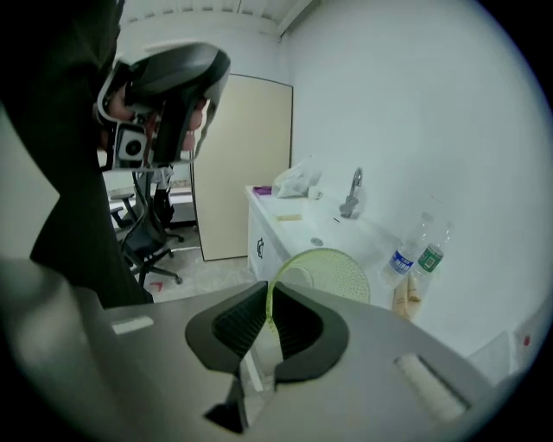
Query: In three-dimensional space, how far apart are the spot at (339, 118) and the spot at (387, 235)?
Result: The spot at (339, 118) and the spot at (387, 235) are 29.5 inches apart.
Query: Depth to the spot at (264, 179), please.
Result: In camera coordinates, the spot at (264, 179) has a depth of 47.6 inches.
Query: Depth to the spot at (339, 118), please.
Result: The camera is separated from the spot at (339, 118) by 26.1 inches.
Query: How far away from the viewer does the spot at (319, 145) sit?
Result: From the viewpoint of this photo, the spot at (319, 145) is 33.9 inches away.
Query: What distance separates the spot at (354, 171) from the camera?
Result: As far as I can tell, the spot at (354, 171) is 25.3 inches from the camera.
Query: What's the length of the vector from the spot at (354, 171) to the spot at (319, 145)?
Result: distance from the spot at (354, 171) to the spot at (319, 145) is roughly 14.7 inches
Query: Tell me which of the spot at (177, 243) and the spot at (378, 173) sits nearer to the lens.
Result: In the comparison between the spot at (177, 243) and the spot at (378, 173), the closer to the camera is the spot at (378, 173).
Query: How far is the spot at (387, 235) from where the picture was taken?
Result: The camera sees the spot at (387, 235) at a depth of 19.6 inches.
